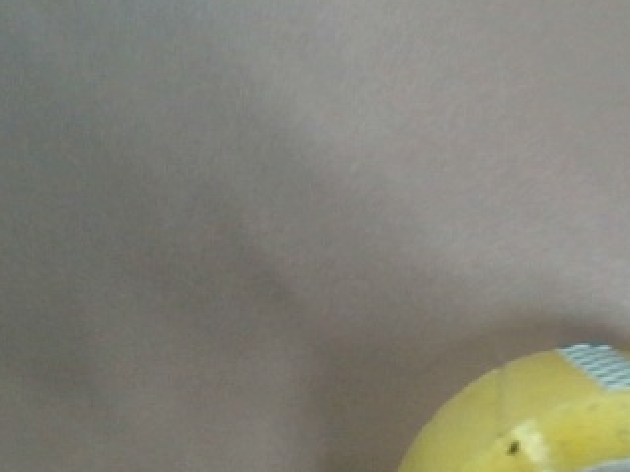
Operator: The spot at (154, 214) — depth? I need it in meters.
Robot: 0.204 meters
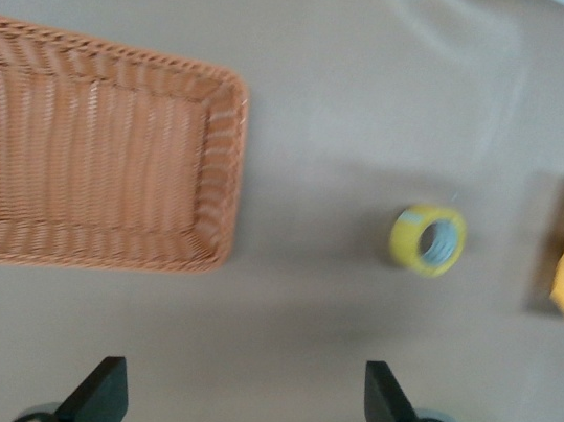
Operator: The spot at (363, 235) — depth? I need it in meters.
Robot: 0.651 meters
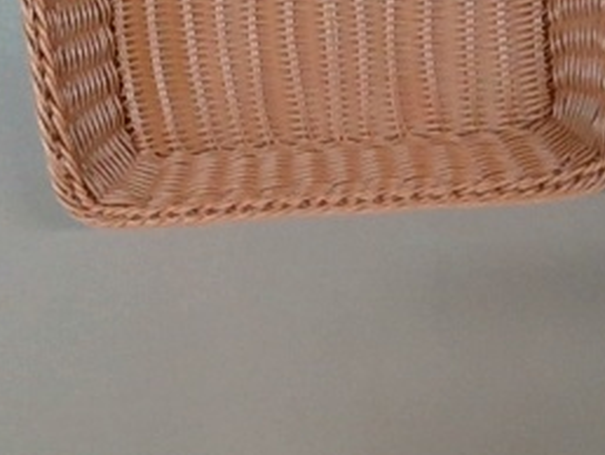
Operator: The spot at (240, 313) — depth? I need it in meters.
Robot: 0.619 meters
